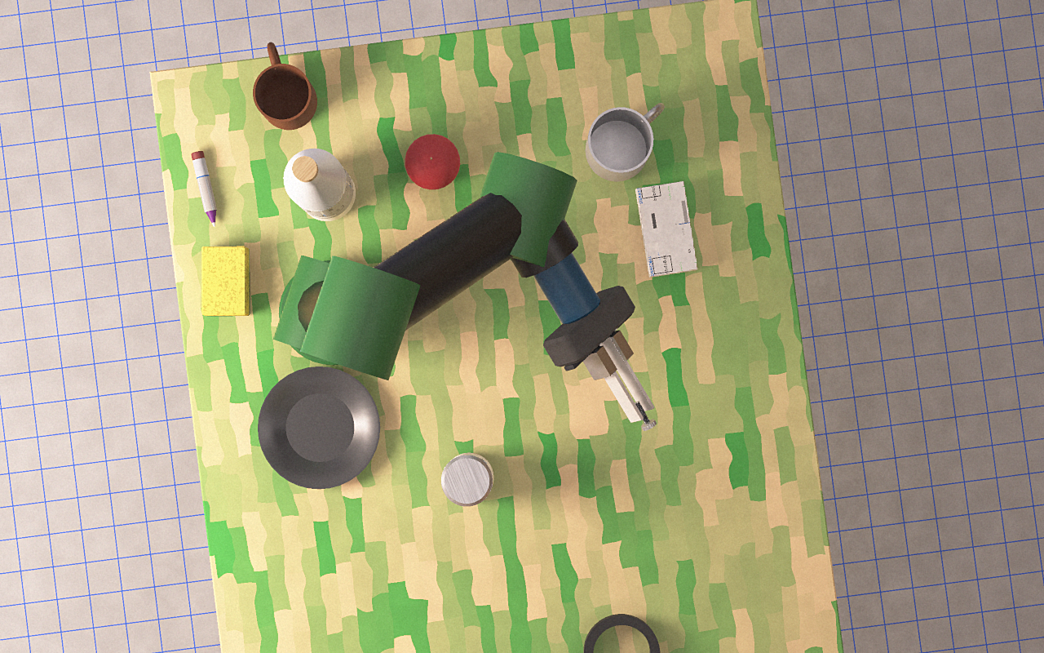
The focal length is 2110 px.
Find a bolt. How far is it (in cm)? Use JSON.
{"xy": [646, 421], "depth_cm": 262.4}
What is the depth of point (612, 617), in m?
2.793
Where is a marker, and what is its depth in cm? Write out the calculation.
Pixel: (205, 185)
Edges: (197, 152), (214, 226)
Apparent span = √((214 - 197)² + (226 - 152)²) = 76 px
Real span ≈ 10.1 cm
Depth = focal length · real span / apparent span = 2110 · 10.1 / 76 = 280.4 cm
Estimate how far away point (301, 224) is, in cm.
283.5
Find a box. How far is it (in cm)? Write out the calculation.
Pixel: (666, 229)
Edges: (659, 185), (673, 273)
Apparent span = √((673 - 659)² + (273 - 185)²) = 89 px
Real span ≈ 11.8 cm
Depth = focal length · real span / apparent span = 2110 · 11.8 / 89 = 279.8 cm
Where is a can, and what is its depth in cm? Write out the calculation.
Pixel: (467, 479)
Edges: (467, 453), (467, 506)
Apparent span = 506 - 453 = 53 px
Real span ≈ 6.8 cm
Depth = focal length · real span / apparent span = 2110 · 6.8 / 53 = 270.7 cm
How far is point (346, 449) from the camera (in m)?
2.820
